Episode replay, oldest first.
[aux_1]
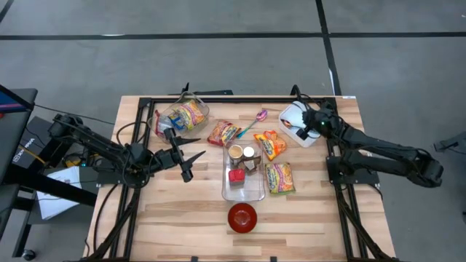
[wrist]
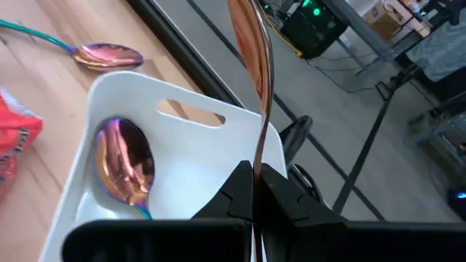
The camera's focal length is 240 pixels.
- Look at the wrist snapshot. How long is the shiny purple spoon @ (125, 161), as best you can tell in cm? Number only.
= 6.0
